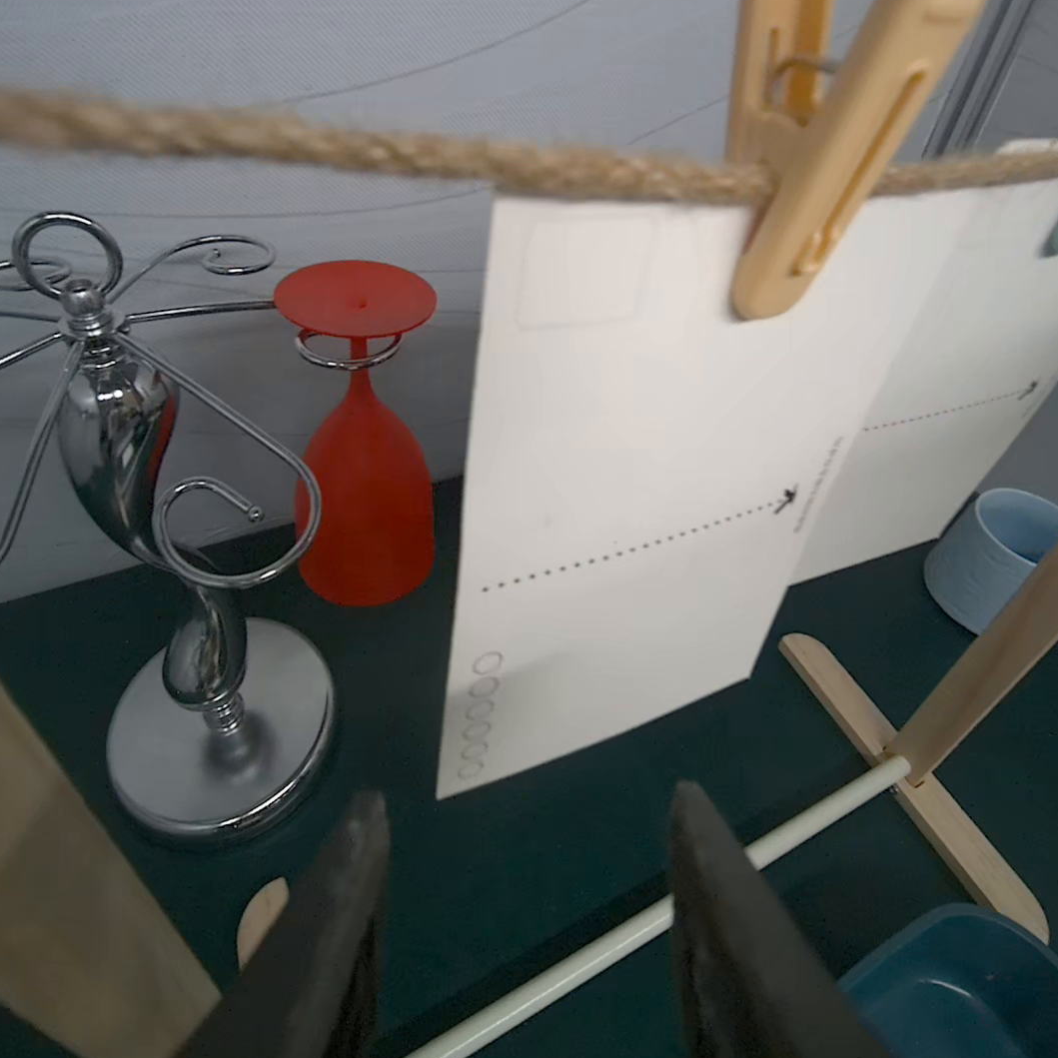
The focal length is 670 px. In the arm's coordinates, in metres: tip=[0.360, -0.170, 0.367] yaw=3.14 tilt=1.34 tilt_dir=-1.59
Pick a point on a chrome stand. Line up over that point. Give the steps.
Chrome stand: at (214, 761)
Where the gripper would land: below the picture
Error right in the picture ≈ -0.177 m
Error up in the picture ≈ 0.170 m
Picture right, in the arm's axes = (cos(yaw), sin(yaw)) = (cos(3.14), sin(3.14)) = (-1.000, 0.002)
Picture up, in the arm's axes = (-sin(yaw), cos(yaw)) = (-0.002, -1.000)
Move = error right × picture right + error up × picture up = -0.177 × (-1.000, 0.002) + 0.170 × (-0.002, -1.000) = (0.177, -0.170) m
Goal = tip + move = (0.360, -0.170) + (0.177, -0.170) = (0.537, -0.340) m
Length of the move = √(0.177² + (-0.170)²) = 0.245 m
Lined up to begin with (within 0.02 m)? 0.245 ≥ 0.02, so no
